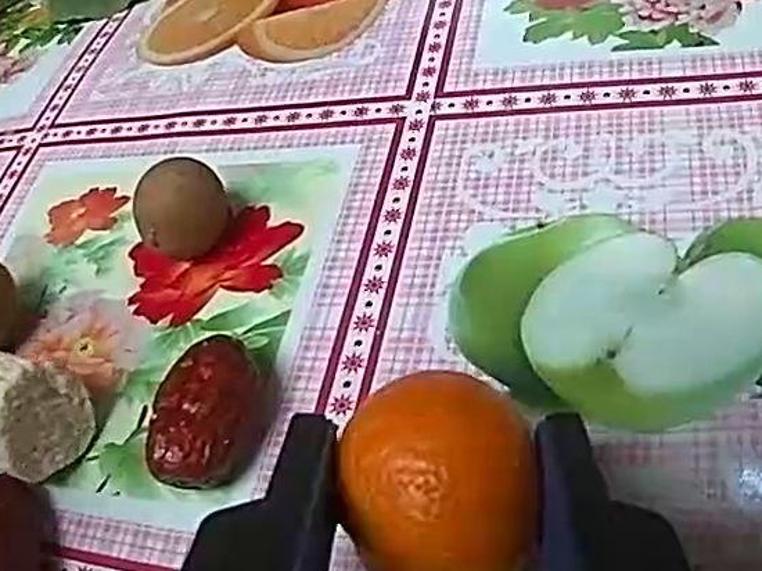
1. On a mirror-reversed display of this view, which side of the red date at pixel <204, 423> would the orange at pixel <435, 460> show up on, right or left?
left
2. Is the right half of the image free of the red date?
yes
